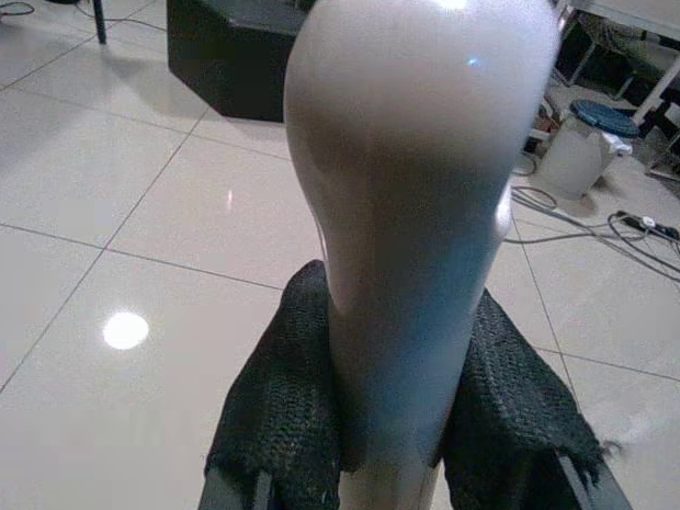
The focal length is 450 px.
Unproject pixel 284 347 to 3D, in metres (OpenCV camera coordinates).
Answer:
(-0.008, 0.013, 0.064)

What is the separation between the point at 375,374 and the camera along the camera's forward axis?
5.9cm

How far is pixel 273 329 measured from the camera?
0.070 meters

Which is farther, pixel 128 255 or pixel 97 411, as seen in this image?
pixel 128 255

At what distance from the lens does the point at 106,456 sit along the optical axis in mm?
646

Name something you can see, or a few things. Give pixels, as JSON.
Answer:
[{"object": "broom handle", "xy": [417, 210]}]

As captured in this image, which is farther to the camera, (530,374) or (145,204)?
(145,204)

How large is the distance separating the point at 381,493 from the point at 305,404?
3.2cm

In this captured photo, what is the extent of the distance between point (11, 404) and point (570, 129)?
1.573 m

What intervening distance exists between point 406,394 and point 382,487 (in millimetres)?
25

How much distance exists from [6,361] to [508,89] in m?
0.870

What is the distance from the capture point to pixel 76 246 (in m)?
0.887

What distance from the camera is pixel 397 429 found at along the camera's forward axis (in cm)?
6.5

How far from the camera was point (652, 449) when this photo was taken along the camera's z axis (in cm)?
86.9

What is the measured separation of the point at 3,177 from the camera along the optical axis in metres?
0.968

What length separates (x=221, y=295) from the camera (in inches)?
34.89

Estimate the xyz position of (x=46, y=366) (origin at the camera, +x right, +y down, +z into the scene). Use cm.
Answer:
(-46.8, 17.9, 71.7)

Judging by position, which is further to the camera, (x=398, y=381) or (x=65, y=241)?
(x=65, y=241)
